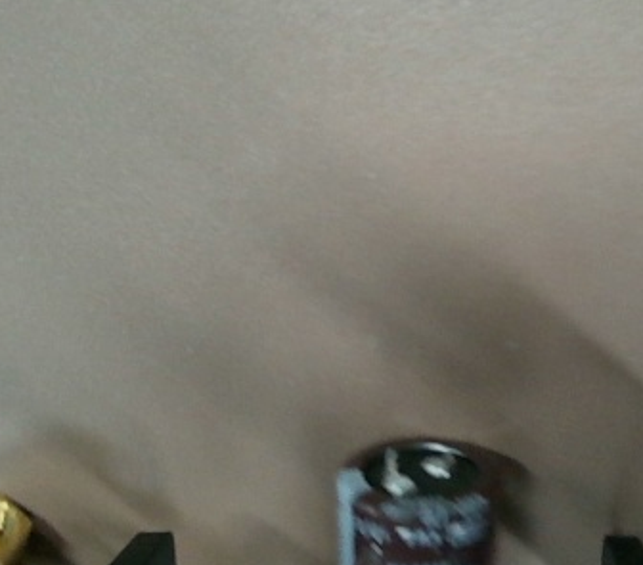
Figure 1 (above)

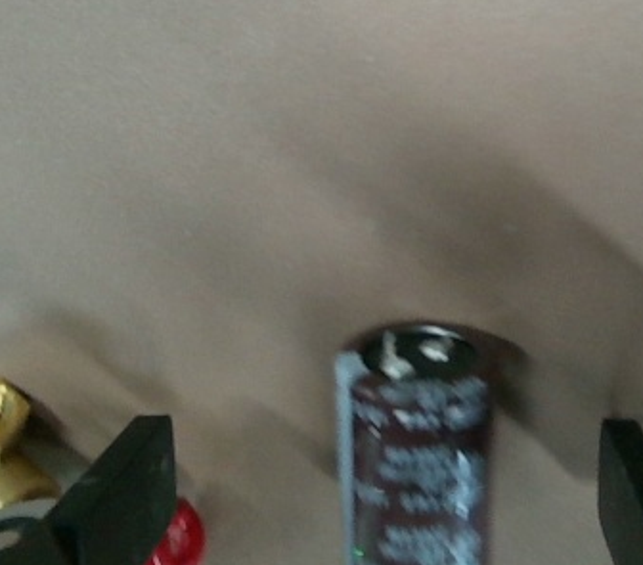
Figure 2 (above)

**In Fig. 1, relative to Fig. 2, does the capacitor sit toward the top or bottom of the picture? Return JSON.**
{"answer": "bottom"}

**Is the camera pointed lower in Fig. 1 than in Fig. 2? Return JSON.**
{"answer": "no"}

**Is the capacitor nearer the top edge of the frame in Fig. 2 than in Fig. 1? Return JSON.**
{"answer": "yes"}

